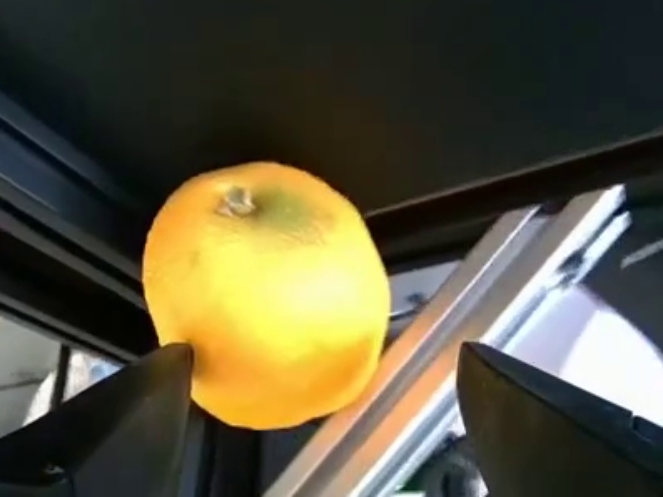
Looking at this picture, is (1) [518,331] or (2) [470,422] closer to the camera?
(2) [470,422]

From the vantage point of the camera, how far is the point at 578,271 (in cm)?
15.5

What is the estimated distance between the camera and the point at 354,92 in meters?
0.12

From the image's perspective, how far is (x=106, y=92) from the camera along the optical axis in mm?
116

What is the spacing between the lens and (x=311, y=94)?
0.388ft

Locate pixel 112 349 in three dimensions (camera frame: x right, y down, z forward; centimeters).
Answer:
(-7.4, 3.4, 17.4)

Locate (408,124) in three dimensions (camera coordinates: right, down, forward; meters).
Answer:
(0.017, -0.028, 0.127)

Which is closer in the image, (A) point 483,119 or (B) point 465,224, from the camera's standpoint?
(A) point 483,119

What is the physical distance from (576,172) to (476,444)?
8.4cm

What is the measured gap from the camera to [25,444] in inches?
2.30

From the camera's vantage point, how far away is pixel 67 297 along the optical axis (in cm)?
16.5

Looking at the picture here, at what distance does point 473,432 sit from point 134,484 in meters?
0.05

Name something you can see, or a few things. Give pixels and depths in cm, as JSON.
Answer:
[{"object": "yellow lemon", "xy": [266, 294], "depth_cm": 10.6}]

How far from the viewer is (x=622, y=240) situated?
170 millimetres

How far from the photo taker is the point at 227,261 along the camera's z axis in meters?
0.11

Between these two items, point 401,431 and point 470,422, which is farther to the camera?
point 401,431

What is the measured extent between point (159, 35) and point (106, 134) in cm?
3.4

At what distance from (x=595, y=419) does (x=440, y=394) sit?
0.090 ft
